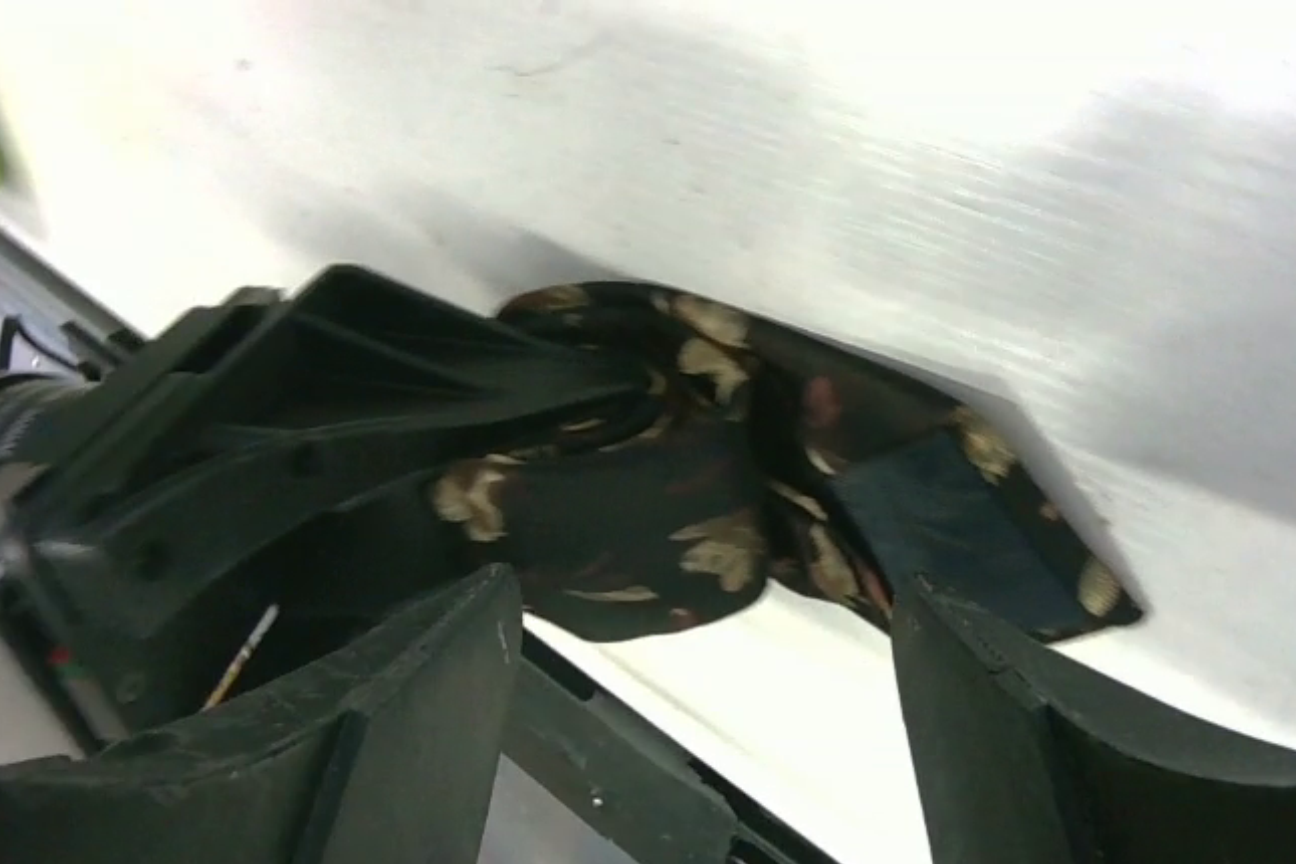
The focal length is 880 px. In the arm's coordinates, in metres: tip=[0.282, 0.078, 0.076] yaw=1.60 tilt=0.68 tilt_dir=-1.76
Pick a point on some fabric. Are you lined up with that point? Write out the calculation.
Fabric: at (794, 467)
Spot straight below the gripper: (874, 425)
Error right in the picture: about -0.019 m
Error up in the picture: about -0.022 m
Picture right, in the arm's axes = (cos(yaw), sin(yaw)) = (cos(1.60), sin(1.60)) = (-0.029, 1.000)
Picture up, in the arm's axes = (-sin(yaw), cos(yaw)) = (-1.000, -0.029)
Move = error right * picture right + error up * picture up = -0.019 * (-0.029, 1.000) + (-0.022) * (-1.000, -0.029) = (0.023, -0.018) m
Goal = tip + move = (0.282, 0.078) + (0.023, -0.018) = (0.305, 0.060) m
Length of the move = sqrt(0.023^2 + (-0.018)^2) = 0.029 m
Lined up (within 0.02 m)? 0.029 >= 0.02, so no
